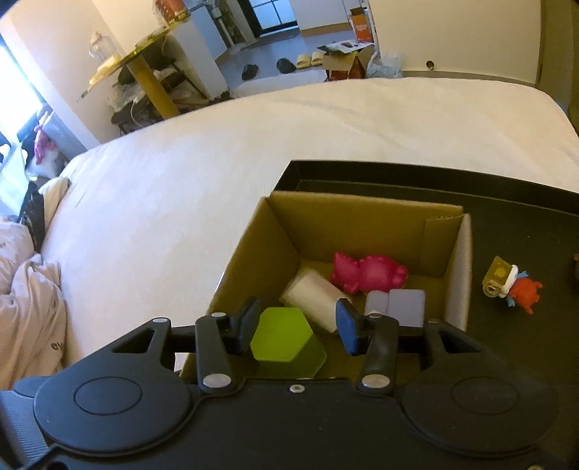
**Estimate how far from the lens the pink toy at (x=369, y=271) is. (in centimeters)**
The pink toy at (x=369, y=271) sits about 20.3 cm away.

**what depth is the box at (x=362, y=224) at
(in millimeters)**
Estimated at 191 mm.

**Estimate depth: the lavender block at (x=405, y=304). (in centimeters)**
16.7 cm or so.

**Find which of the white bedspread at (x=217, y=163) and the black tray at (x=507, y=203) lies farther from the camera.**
The farther one is the white bedspread.

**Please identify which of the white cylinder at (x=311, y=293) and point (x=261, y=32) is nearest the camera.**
That's the white cylinder at (x=311, y=293).

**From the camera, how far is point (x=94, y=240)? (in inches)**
Approximately 17.8 in.

